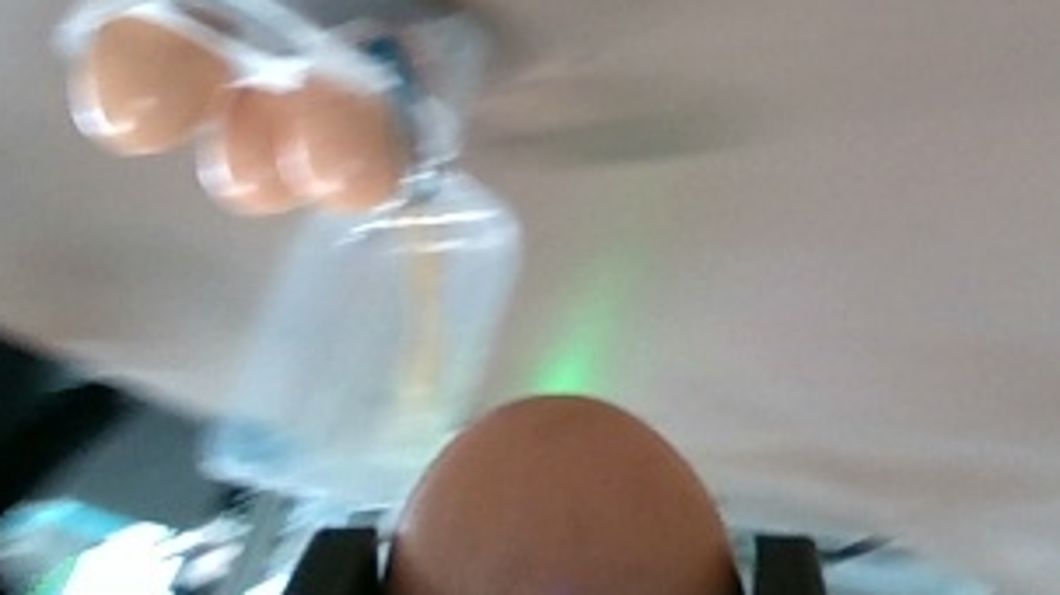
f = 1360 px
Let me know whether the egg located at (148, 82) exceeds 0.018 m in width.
yes
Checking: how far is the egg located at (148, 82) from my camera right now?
0.378 m
